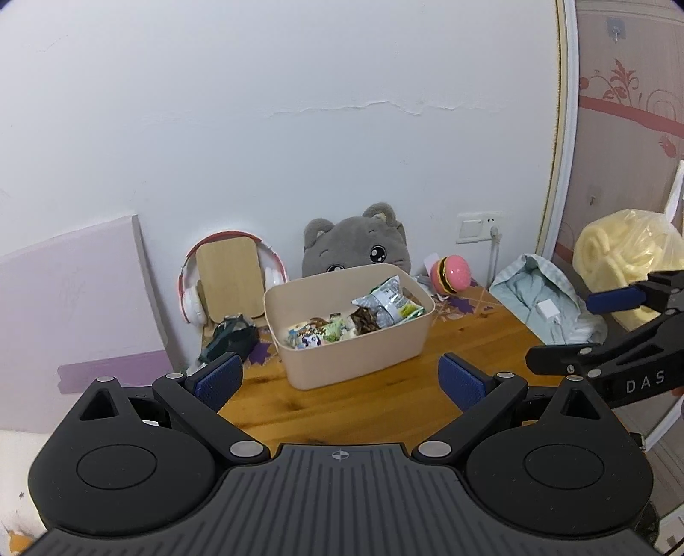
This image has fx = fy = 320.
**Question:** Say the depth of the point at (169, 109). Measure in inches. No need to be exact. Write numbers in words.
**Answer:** Twenty inches

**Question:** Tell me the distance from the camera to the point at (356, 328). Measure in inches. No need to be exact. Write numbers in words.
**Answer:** Twenty-four inches

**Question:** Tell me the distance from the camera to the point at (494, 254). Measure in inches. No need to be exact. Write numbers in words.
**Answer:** Thirty-eight inches

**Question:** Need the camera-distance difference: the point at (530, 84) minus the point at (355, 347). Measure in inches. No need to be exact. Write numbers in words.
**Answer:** Six inches

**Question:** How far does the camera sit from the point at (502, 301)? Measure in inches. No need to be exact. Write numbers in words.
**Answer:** Thirty-five inches

